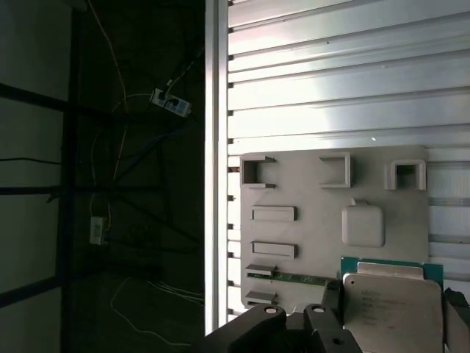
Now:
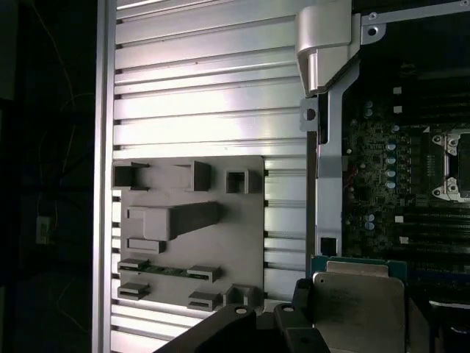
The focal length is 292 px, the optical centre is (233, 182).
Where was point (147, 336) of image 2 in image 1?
out of view
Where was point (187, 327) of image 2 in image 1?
hidden
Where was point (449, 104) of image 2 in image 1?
out of view
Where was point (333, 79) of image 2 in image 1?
out of view
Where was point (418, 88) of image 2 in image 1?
out of view
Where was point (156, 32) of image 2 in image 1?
[277, 11]
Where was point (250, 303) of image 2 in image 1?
hidden
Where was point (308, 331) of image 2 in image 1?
on the gripper
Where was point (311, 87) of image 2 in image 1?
out of view
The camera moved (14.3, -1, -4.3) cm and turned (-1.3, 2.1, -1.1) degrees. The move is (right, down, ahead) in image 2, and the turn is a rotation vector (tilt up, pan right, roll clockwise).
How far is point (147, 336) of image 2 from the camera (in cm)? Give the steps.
In image 1: out of view, so can't triangulate
Depth by eye ≈ 37.5 cm
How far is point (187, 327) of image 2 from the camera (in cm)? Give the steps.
In image 1: hidden, so can't triangulate
Depth by eye ≈ 35.7 cm
